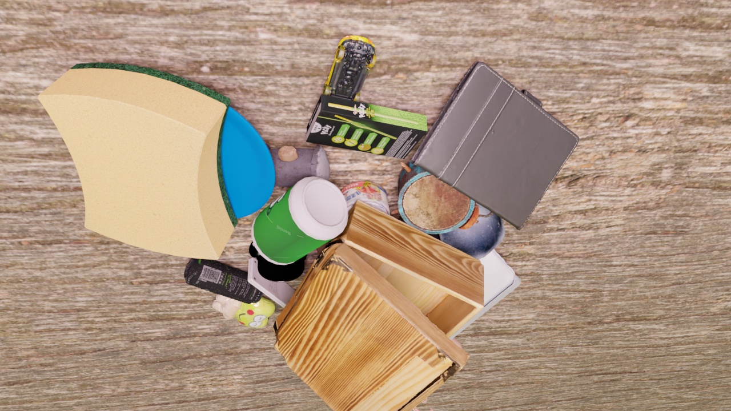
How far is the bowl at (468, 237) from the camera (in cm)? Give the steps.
Opposite edges: (456, 248), (497, 215)
True size ≈ 8.7 cm
Size in the image = √((497 − 456)² + (248 − 215)²) = 53 px
Focal length ≈ 520 px
Depth = focal length × true size / size in the image = 520 × 8.7 / 53 = 85.4 cm
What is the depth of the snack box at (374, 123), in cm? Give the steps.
Opposite edges: (311, 117), (423, 137)
True size ≈ 15.7 cm
Size in the image = √((423 − 311)² + (137 − 117)²) = 114 px
Depth = focal length × true size / size in the image = 520 × 15.7 / 114 = 71.6 cm
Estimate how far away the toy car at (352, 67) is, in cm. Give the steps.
Opposite edges: (362, 36), (342, 97)
True size ≈ 8.2 cm
Size in the image = √((362 − 342)² + (97 − 36)²) = 64 px
Depth = focal length × true size / size in the image = 520 × 8.2 / 64 = 66.6 cm
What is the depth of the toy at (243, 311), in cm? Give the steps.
Opposite edges: (212, 306), (275, 309)
True size ≈ 12.1 cm
Size in the image = √((275 − 212)² + (309 − 306)²) = 63 px
Depth = focal length × true size / size in the image = 520 × 12.1 / 63 = 99.9 cm
